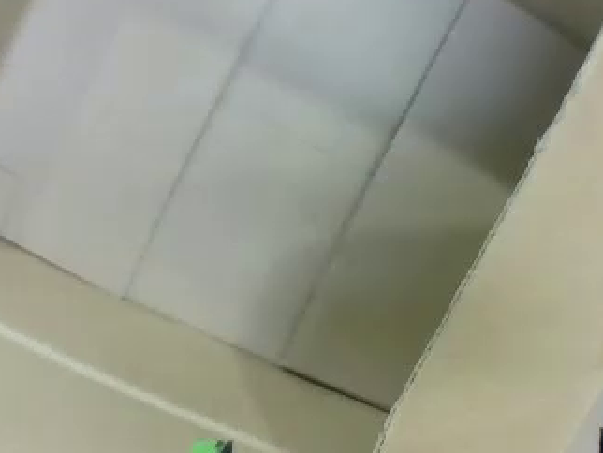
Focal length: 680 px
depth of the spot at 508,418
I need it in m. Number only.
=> 0.260
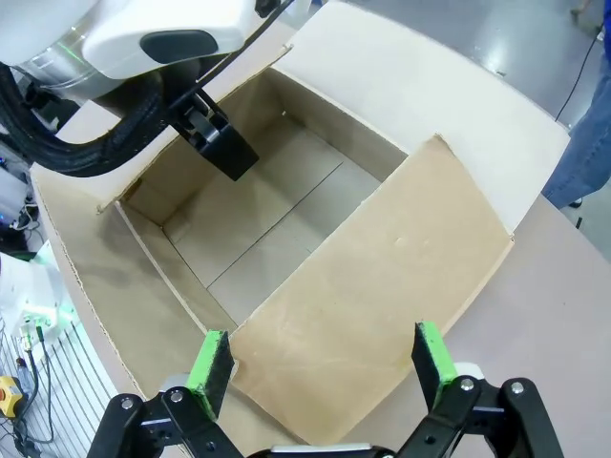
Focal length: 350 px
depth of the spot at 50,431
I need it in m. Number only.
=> 0.532
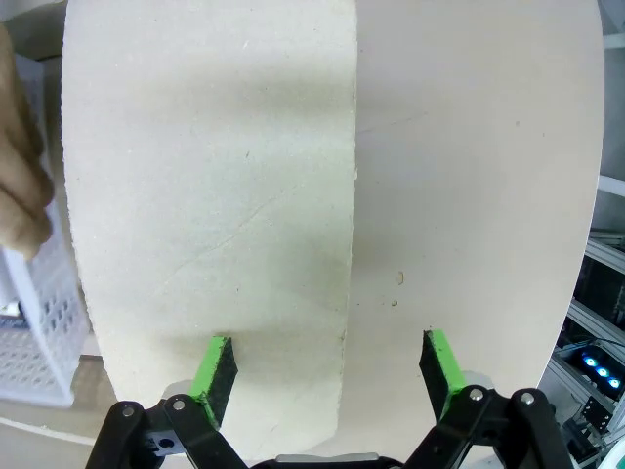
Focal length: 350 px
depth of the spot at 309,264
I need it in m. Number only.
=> 0.140
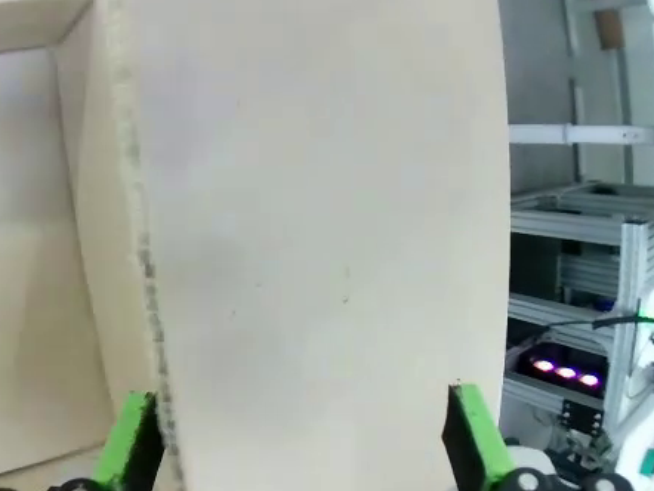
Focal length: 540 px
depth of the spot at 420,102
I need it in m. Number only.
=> 0.431
